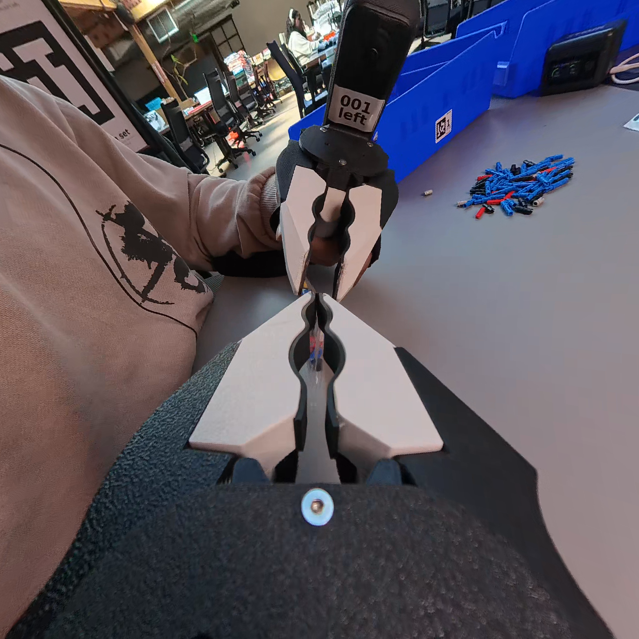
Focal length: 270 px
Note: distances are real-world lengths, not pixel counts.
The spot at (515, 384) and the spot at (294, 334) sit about fifteen centimetres from each other.
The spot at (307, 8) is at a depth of four hundred eighty-one centimetres.
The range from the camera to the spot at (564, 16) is thirty-eight centimetres.
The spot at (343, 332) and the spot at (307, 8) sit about seven hundred thirty-one centimetres from each other.
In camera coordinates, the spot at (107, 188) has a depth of twenty-eight centimetres.
